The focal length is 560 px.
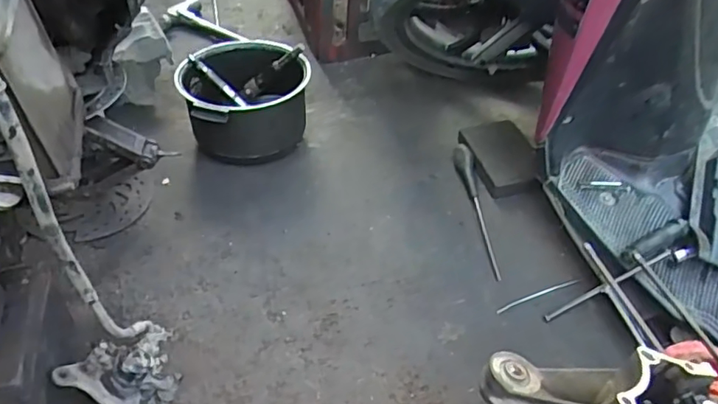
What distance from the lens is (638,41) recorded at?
0.70 meters

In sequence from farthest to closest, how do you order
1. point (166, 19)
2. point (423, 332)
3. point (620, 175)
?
point (166, 19) > point (620, 175) > point (423, 332)

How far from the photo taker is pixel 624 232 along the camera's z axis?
33.71 inches

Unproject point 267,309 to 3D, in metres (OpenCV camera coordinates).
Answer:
(-0.135, 0.160, 0.831)

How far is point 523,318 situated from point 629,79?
0.38 meters

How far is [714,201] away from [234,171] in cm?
80.1

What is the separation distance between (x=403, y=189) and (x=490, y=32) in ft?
1.11

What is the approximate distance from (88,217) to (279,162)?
34.0 cm

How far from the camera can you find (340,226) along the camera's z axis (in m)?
0.96

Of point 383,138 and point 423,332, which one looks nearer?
point 423,332

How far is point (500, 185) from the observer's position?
3.342 ft

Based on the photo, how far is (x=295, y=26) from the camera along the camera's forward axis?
4.758ft

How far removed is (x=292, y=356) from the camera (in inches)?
30.73

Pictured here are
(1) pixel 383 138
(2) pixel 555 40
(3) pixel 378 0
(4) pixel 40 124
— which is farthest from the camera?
(1) pixel 383 138

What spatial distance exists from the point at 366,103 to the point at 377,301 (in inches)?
19.80

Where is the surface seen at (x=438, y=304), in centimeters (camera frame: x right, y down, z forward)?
(12.3, 15.9, 86.6)

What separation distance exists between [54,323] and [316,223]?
0.42 meters

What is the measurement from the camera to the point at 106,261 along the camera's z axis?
87.2cm

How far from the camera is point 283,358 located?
0.78 meters

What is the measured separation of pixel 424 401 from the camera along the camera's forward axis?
29.46 inches

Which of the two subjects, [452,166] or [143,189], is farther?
[452,166]

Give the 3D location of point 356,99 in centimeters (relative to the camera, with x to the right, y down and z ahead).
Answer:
(-0.6, -22.1, 121.2)

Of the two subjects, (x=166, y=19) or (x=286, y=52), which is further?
(x=166, y=19)
